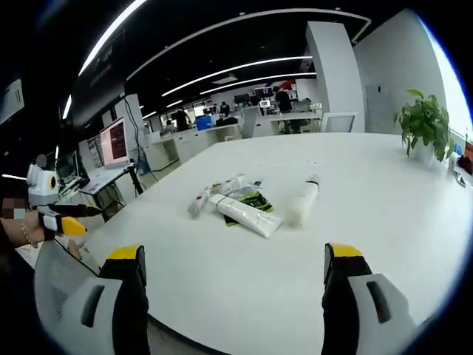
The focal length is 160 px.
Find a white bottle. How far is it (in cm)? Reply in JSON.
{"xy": [298, 211], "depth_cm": 28.4}
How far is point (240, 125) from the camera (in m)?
2.556
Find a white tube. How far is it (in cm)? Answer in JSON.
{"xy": [253, 218], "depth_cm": 32.1}
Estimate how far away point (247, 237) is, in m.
0.298
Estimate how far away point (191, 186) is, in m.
0.591
